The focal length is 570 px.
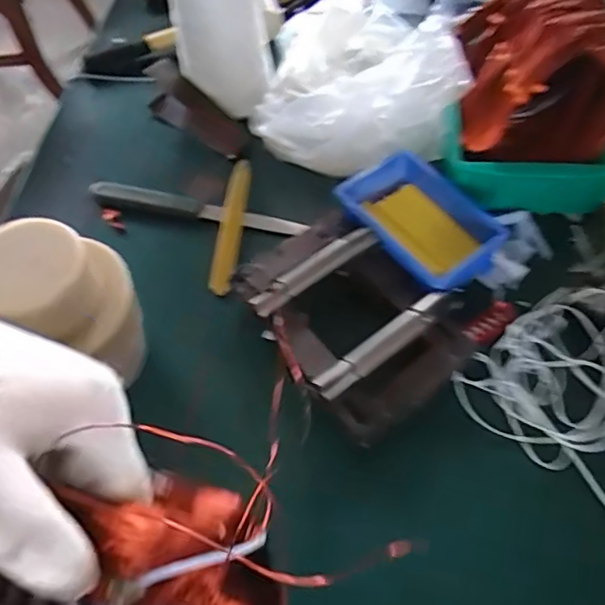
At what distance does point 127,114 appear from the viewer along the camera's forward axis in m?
0.70

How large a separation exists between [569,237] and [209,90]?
0.43m

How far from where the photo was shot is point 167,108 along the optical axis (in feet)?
2.21

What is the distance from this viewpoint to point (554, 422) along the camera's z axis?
473 millimetres

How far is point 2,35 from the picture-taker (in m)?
1.98

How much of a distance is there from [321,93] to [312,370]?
27.7cm

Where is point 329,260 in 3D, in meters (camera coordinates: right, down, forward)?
(0.025, -0.039, 0.514)

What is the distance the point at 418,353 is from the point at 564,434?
0.444 ft

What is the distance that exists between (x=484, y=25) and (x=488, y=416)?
0.41 metres

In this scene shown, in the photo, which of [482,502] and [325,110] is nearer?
[482,502]

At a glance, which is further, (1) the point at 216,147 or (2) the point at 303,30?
(2) the point at 303,30

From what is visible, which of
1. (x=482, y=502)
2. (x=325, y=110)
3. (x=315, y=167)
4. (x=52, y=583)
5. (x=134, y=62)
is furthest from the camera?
(x=134, y=62)

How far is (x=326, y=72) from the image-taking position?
0.62 m

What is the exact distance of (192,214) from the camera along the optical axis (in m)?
0.60

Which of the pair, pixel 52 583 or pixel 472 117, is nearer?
pixel 52 583

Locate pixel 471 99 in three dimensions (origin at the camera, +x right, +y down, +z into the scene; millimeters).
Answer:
(171, -206, 560)

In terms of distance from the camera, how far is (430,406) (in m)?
0.46

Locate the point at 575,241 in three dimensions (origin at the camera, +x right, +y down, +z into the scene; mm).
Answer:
(281, -63, 570)

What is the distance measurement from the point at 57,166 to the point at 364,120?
1.212 feet

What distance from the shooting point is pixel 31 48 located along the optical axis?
161.4 centimetres

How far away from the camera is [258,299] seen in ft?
1.62

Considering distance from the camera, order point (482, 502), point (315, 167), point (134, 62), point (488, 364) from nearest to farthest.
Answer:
point (482, 502)
point (488, 364)
point (315, 167)
point (134, 62)

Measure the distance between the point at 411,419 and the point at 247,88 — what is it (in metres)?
0.42
